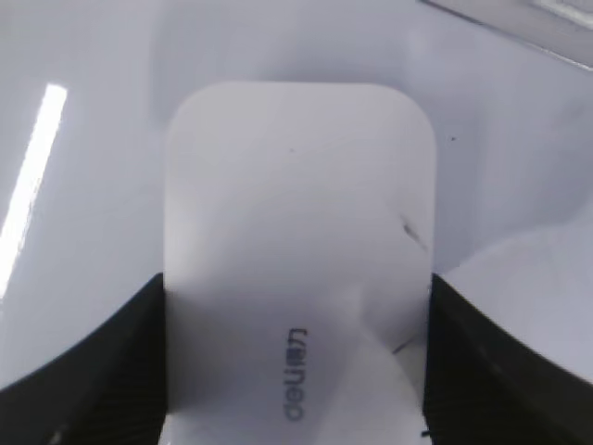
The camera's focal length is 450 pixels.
Can you tell how far the eraser at pixel [297, 231] is from the camera, in metres? No need to be exact.
0.10

Please give distance of the spot at pixel [485, 401] from the spot at pixel [399, 105]. Answer in metres. No need to be exact.
0.06

How much distance lies between the eraser at pixel [297, 231] and the spot at pixel [527, 328], point to point, in metres? No need to be exact.
0.09

Guess how far the spot at pixel [322, 174] is from the lens. Answer in metres. No need to be exact.
0.10

For my depth test, please say which of the spot at pixel [568, 248] and the spot at pixel [399, 105] is the farther object.
spot at pixel [568, 248]

